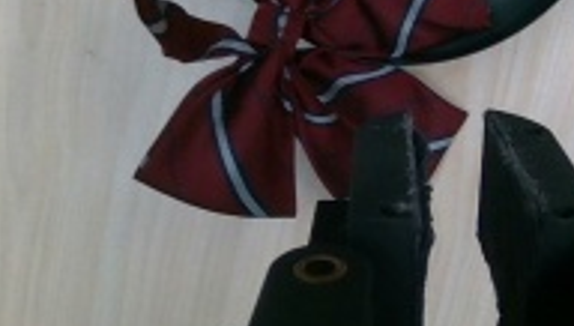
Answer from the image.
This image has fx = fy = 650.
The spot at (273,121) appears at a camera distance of 229 mm.
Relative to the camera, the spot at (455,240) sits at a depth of 281 mm.
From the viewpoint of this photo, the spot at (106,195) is 316 mm away.
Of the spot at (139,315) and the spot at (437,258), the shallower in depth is the spot at (437,258).
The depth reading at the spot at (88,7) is 293 mm.
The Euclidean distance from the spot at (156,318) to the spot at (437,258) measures 138 mm.
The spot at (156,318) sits 328 mm from the camera.
